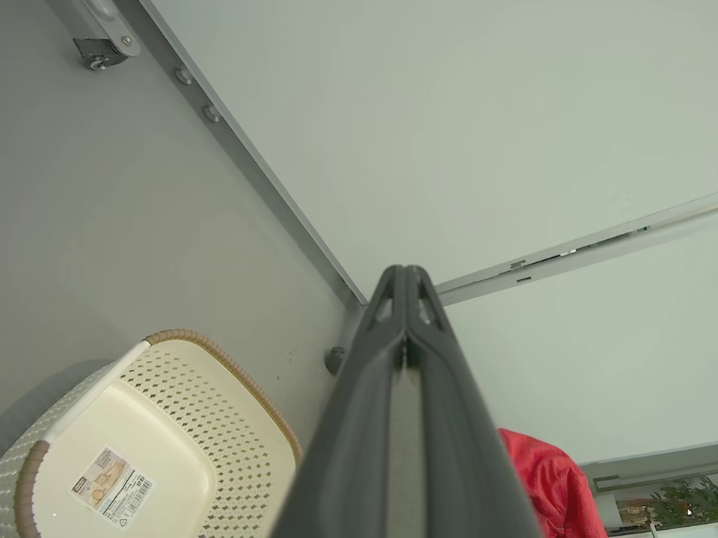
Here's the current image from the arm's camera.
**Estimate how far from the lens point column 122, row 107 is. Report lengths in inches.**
Approximately 24.8 inches.

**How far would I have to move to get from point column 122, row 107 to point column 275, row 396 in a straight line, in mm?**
Approximately 577 millimeters.

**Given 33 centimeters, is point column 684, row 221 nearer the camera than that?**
No.

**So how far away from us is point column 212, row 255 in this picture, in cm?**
Approximately 70.0 centimeters.

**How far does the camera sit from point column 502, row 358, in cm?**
Approximately 103.6 centimeters.

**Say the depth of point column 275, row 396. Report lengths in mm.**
Approximately 719 millimeters.

